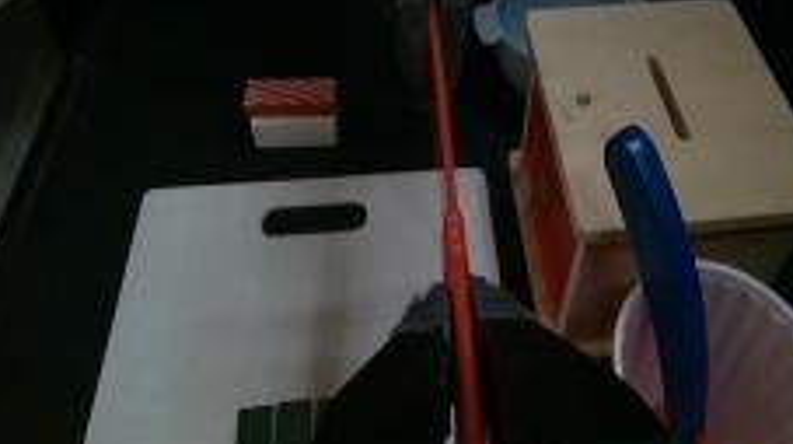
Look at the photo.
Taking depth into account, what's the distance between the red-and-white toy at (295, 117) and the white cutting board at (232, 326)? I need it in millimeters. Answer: 142 mm
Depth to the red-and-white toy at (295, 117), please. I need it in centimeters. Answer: 44.7 cm
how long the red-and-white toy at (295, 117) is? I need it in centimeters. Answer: 7.4 cm
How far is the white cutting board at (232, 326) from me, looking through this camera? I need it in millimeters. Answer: 376 mm
